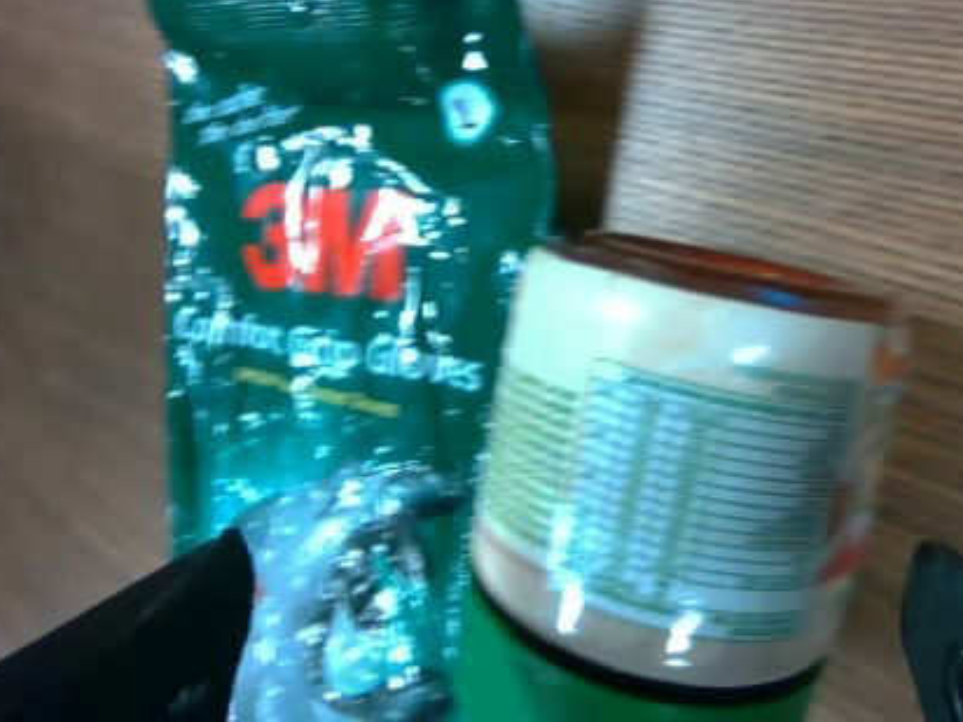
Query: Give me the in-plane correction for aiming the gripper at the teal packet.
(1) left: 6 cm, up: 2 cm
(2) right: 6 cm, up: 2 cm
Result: 1
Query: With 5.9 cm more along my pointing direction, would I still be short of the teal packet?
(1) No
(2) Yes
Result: 2
